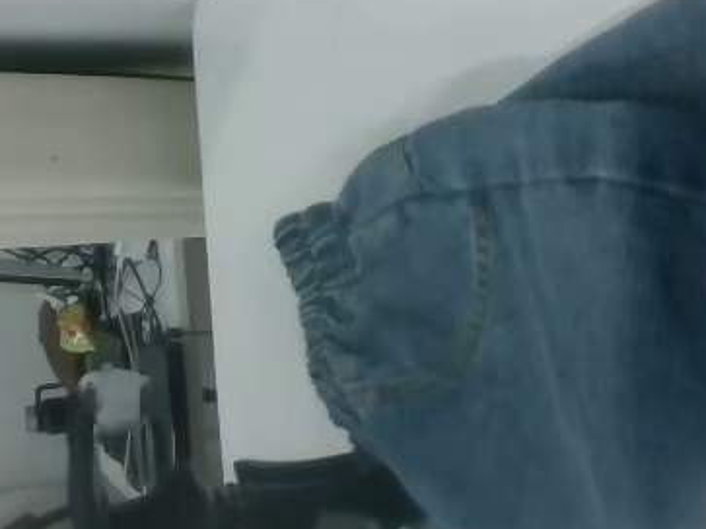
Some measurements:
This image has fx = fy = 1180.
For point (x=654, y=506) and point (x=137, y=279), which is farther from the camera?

point (x=137, y=279)

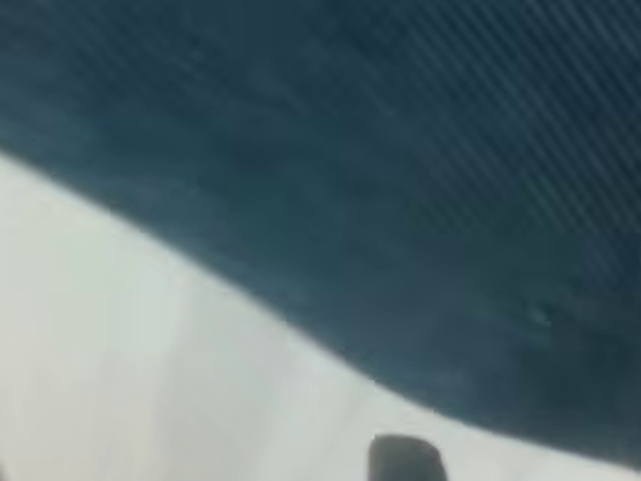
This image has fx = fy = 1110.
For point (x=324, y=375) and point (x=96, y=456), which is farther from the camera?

point (x=96, y=456)

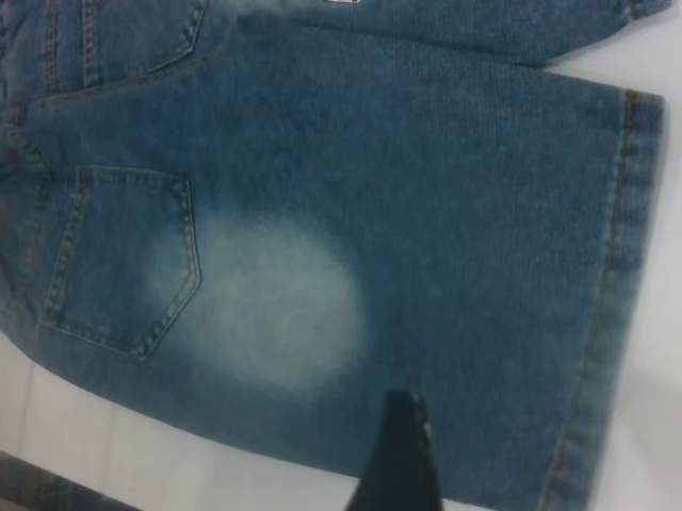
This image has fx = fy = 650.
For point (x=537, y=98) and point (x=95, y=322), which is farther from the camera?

point (x=95, y=322)

